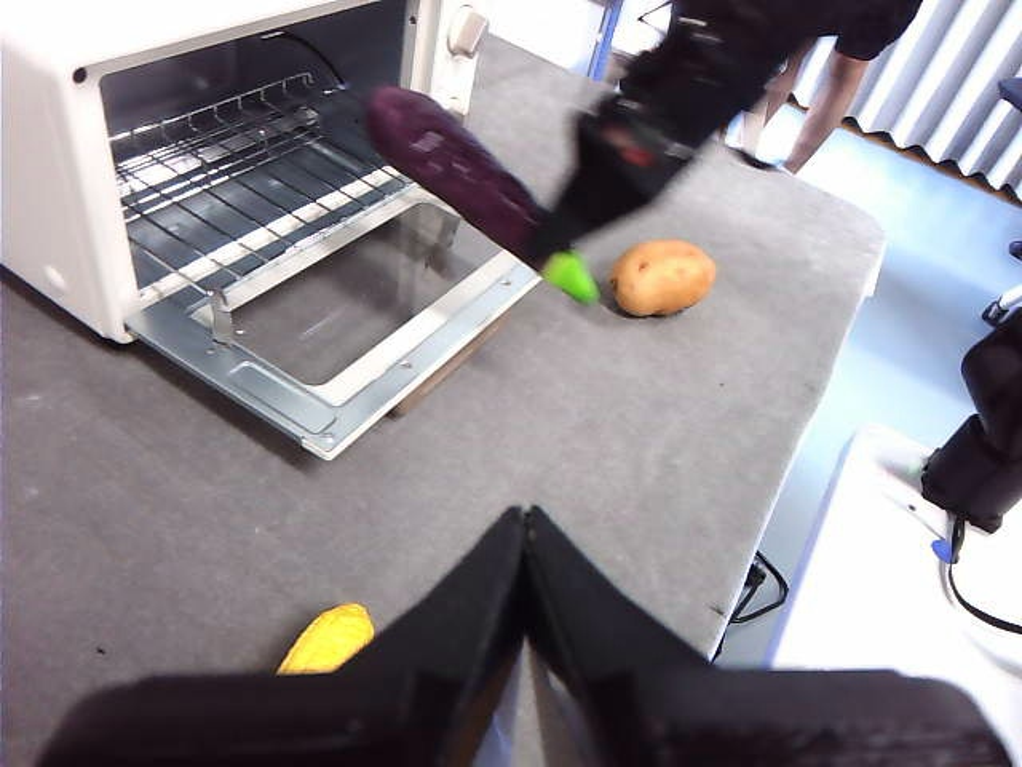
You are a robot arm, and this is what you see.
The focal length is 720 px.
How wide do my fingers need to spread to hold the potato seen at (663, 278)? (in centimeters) 6.3 cm wide.
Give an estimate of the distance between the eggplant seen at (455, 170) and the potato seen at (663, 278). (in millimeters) 243 mm
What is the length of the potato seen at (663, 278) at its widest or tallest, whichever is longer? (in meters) 0.090 m.
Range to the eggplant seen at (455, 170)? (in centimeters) Maybe 40.1 cm.
